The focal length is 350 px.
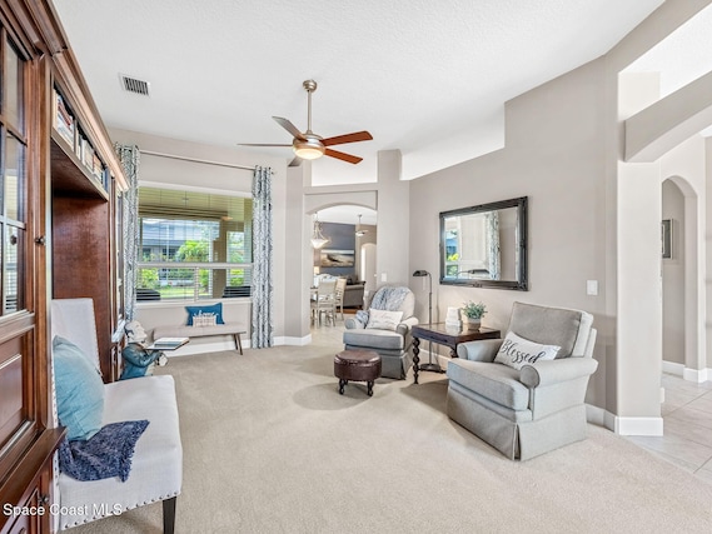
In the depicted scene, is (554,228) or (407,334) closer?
(554,228)

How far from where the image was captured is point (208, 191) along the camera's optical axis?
539 cm

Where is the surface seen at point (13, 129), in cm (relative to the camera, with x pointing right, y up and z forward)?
(-114, 46, 116)

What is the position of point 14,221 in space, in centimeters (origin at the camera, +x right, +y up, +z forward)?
(-115, 15, 117)

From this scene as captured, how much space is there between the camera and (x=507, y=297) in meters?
3.89

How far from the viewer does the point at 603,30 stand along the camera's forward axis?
2.73m

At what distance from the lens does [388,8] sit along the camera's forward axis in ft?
8.15

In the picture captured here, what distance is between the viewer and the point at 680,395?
3.71 meters

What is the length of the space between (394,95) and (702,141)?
3.78 metres

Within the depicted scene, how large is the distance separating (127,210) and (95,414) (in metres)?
3.70

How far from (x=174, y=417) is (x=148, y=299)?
139 inches

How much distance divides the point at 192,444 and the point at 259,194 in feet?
12.8

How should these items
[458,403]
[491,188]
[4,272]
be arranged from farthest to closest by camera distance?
[491,188], [458,403], [4,272]

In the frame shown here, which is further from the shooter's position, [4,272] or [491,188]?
[491,188]

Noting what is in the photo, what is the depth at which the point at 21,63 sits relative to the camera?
1244mm

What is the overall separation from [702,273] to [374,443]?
14.6ft

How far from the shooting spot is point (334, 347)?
5766mm

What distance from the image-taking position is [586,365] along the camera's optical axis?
268 centimetres

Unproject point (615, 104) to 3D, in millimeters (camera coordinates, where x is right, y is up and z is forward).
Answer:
(2138, 1345, 2931)

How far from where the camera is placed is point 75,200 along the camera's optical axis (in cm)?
314

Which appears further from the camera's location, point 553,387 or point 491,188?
point 491,188

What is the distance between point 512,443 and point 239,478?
1.83 m

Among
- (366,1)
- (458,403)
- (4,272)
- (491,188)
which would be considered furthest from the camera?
(491,188)
